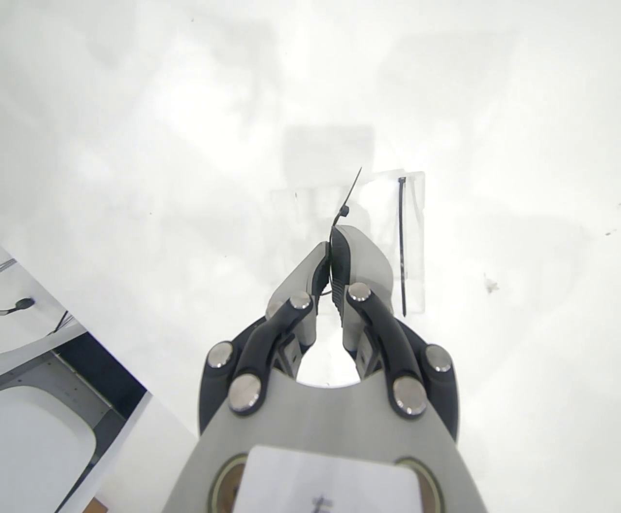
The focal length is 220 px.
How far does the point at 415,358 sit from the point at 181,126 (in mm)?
217

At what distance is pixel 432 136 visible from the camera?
0.486 feet

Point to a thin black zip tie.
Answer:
(344, 210)

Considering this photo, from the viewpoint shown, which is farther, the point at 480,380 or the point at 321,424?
the point at 480,380

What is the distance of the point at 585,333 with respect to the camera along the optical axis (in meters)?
0.173

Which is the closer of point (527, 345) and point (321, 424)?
point (321, 424)

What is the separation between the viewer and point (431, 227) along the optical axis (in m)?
0.167

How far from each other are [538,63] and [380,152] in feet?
0.334

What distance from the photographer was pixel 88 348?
0.451 m

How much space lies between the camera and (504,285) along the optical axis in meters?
0.172

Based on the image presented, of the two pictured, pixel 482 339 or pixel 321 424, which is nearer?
pixel 321 424

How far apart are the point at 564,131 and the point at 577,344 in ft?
0.552

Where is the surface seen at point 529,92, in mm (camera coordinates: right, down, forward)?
(124, -91, 134)

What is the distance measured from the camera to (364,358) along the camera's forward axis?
0.082m

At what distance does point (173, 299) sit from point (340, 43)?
0.883 feet

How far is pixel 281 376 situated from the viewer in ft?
0.210

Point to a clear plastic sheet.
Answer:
[416,210]

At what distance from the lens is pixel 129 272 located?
0.225 metres

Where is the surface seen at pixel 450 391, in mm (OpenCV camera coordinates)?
(35, 44, 62)
